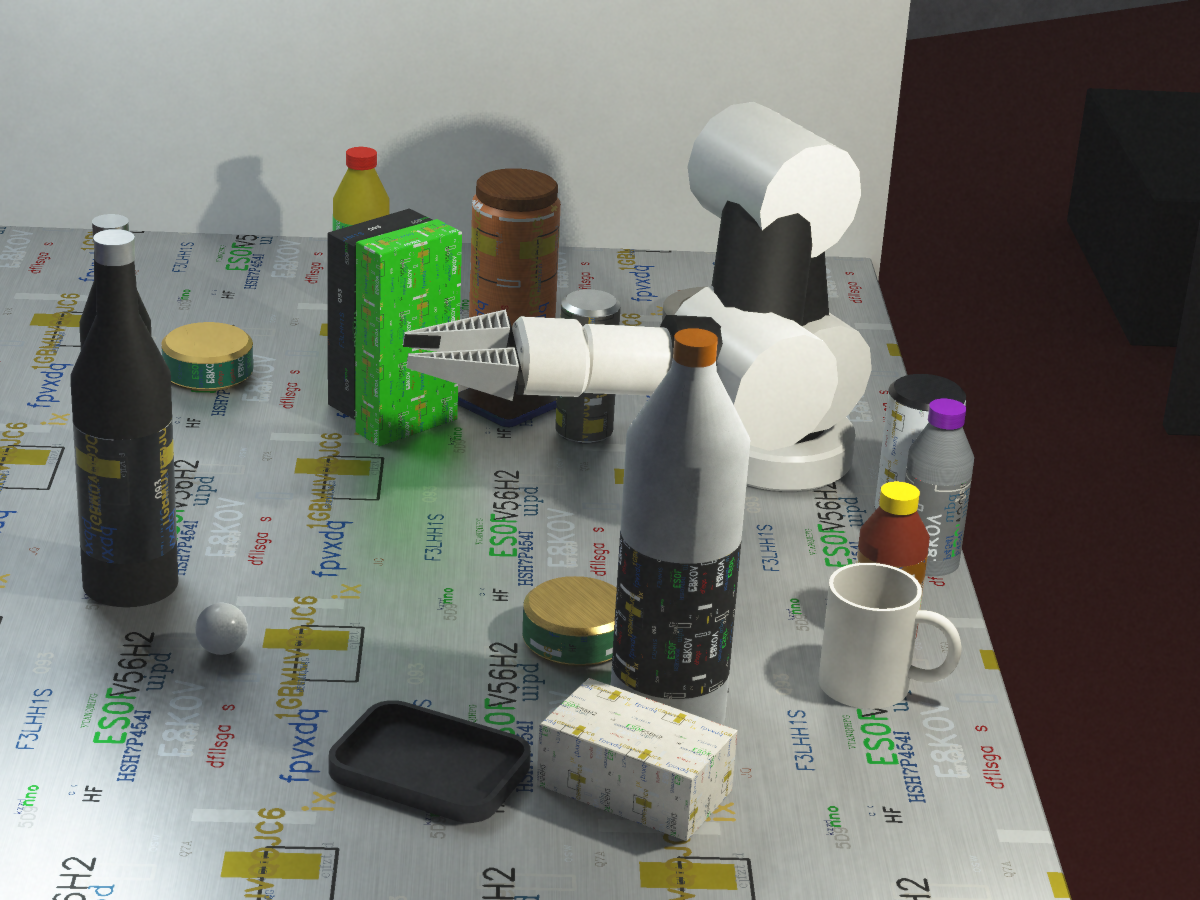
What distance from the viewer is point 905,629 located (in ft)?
5.887

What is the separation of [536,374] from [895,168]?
10.307 ft

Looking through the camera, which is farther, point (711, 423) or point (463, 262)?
point (463, 262)

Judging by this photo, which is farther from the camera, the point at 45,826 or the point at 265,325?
the point at 265,325

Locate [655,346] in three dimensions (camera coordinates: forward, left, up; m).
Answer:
(1.928, -0.045, 0.083)

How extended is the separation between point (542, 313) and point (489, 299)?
55mm

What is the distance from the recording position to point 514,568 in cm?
197.5

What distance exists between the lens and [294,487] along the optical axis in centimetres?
207.6

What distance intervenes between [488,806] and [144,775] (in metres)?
0.248

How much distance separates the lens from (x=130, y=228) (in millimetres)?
2552

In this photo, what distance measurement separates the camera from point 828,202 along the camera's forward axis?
199.5 centimetres

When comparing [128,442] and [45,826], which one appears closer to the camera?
[45,826]

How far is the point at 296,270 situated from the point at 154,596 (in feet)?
2.167

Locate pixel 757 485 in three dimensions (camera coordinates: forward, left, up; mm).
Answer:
(2112, -139, -31)

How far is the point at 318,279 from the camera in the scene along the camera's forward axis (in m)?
2.466

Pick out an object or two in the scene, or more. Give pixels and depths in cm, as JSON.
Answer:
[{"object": "bottle", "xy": [942, 482], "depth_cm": 195.6}, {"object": "can", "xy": [570, 620], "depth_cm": 184.2}]

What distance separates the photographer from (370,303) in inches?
82.46

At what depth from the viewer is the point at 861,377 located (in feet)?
6.901
